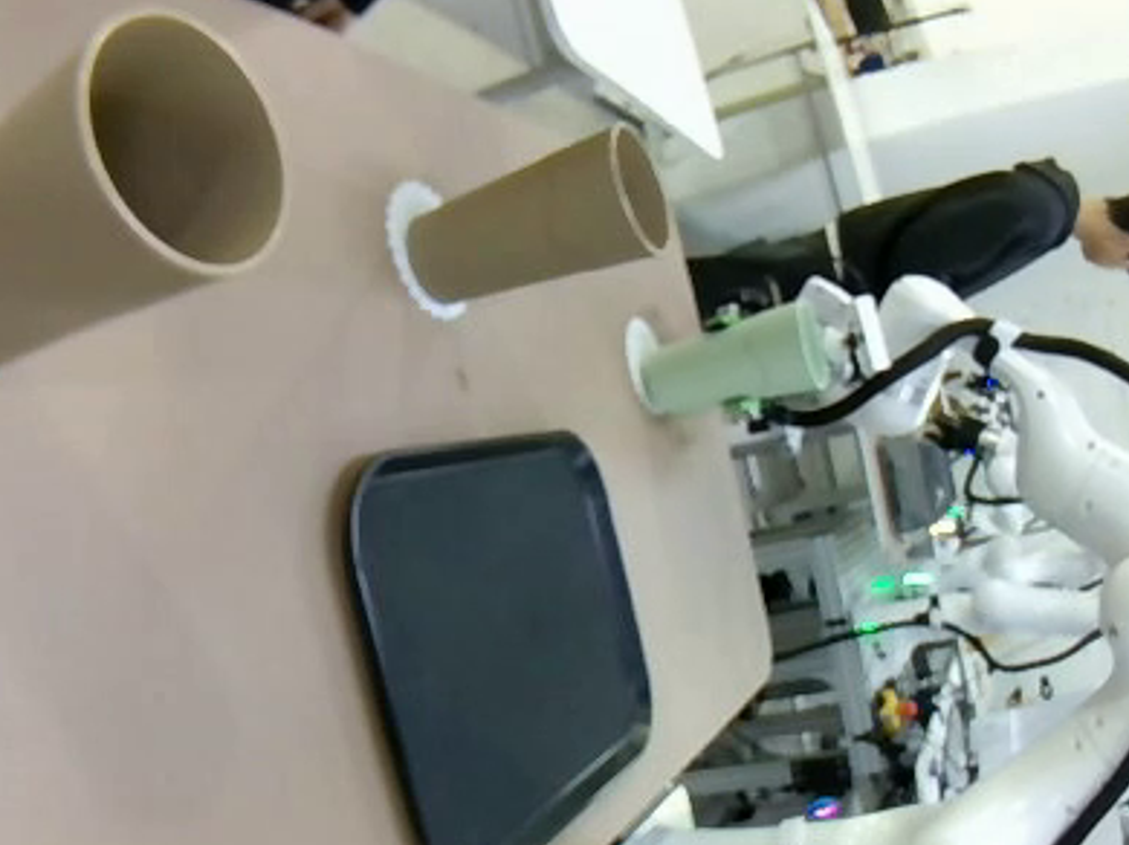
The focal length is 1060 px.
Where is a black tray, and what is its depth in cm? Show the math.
Position in the image: (496, 620)
Edges: (458, 448), (548, 840)
Apparent size = √((548 - 458)² + (840 - 448)²) = 402 px
Actual size ≈ 26.1 cm
Distance = focal length × actual size / apparent size = 1060 × 26.1 / 402 = 68.8 cm
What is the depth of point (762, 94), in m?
3.89
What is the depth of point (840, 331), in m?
1.04
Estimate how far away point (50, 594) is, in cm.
37.7
